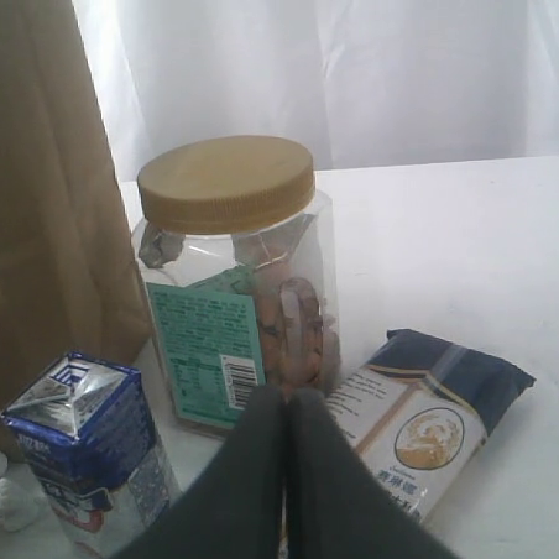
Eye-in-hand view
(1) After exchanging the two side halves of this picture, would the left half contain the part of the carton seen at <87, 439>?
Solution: no
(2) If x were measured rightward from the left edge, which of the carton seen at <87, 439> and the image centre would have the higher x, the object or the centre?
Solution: the centre
